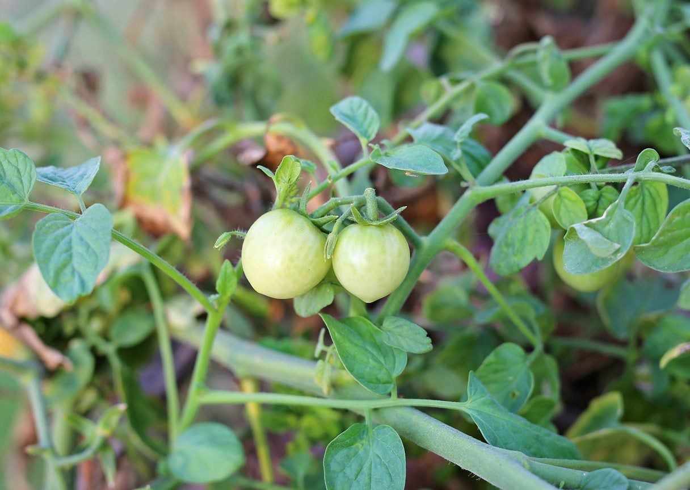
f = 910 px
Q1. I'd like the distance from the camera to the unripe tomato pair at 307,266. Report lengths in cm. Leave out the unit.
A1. 26.8

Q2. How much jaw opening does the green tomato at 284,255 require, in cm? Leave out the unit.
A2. 2.6

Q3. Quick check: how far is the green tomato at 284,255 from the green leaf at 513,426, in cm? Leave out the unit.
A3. 9.0

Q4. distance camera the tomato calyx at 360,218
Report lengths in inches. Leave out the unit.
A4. 10.3

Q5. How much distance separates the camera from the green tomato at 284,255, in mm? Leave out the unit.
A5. 264

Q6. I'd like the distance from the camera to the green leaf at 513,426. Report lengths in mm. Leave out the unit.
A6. 281

